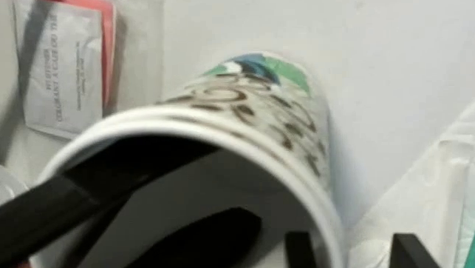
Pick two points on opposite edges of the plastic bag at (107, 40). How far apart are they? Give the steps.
Physical size ≈ 6.8 cm
Opposite edges: (18, 40), (161, 40)
Size in pixels = 161 - 18 = 143 px
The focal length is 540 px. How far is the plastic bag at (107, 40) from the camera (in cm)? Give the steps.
Distance from the camera = focal length × physical size / size in pixels = 540 × 6.8 / 143 = 25.7 cm
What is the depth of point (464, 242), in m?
0.255
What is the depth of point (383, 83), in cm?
23.4
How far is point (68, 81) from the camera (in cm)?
25.2
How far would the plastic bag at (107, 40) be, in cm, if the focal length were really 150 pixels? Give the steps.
Distance from the camera = focal length × physical size / size in pixels = 150 × 6.8 / 143 = 7.1 cm
